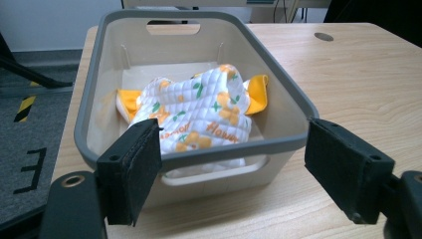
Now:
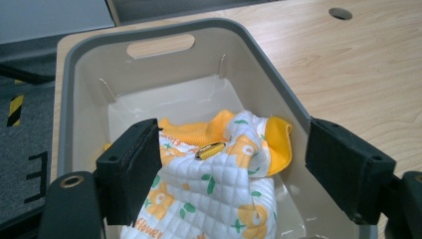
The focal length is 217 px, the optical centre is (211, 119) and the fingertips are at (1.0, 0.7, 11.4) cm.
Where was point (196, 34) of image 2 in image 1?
[202, 22]
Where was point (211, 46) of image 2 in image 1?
[213, 34]
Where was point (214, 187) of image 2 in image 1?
[202, 90]
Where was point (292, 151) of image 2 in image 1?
[267, 98]
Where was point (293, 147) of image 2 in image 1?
[268, 95]
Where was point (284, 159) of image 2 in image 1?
[261, 105]
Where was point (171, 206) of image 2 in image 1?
[166, 119]
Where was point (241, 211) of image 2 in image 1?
[219, 96]
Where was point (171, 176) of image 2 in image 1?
[170, 93]
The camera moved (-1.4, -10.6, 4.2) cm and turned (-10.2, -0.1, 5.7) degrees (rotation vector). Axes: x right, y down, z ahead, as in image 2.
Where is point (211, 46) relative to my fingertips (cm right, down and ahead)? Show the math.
In image 1: (213, 34)
Lens distortion: small
With the camera's turn undone = (213, 34) rotated by (10.2, 0.1, -5.7) degrees = (202, -14)
Shift in y = -14 - 46 = -60 px
Pixels from centre = -14 - 119 = -133 px
Depth = (focal length · move down - pixels from centre · move ahead) / shift = (217 · (-10.6) - (-133) · 4.2) / (-60) = (-2300.2 - (-558.6)) / (-60) = -1741.6 / (-60) = 29.0 cm
Right of the camera = (x - centre x) · depth / focal length = (211 - 211) · 29.0 / 217 = 0.0 cm
Down from the camera = (y - centre y) · depth / focal length = (46 - 119) · 29.0 / 217 = -9.8 cm
Offset = (right, down, depth) - fingertips = (0.0, -9.8, 29.0) - (1.0, 0.7, 11.4) = (-1.0, -10.5, 17.6) cm
If I closed now, would that point be between the fingertips? no
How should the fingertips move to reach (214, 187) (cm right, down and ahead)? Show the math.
In image 1: (202, 90)
Lens distortion: small
With the camera's turn undone = (202, 90) rotated by (10.2, 0.1, -5.7) degrees = (197, 50)
Shift in y = 50 - 187 = -137 px
Pixels from centre = 50 - 119 = -69 px
Depth = (focal length · move down - pixels from centre · move ahead) / shift = (217 · (-10.6) - (-69) · 4.2) / (-137) = (-2300.2 - (-289.8)) / (-137) = -2010.4 / (-137) = 14.7 cm
Right of the camera = (x - centre x) · depth / focal length = (214 - 211) · 14.7 / 217 = 0.2 cm
Down from the camera = (y - centre y) · depth / focal length = (187 - 119) · 14.7 / 217 = 4.6 cm
Offset = (right, down, depth) - fingertips = (0.2, 4.6, 14.7) - (1.0, 0.7, 11.4) = (-0.8, 3.9, 3.3) cm
If I closed now, would that point be between the fingertips? no
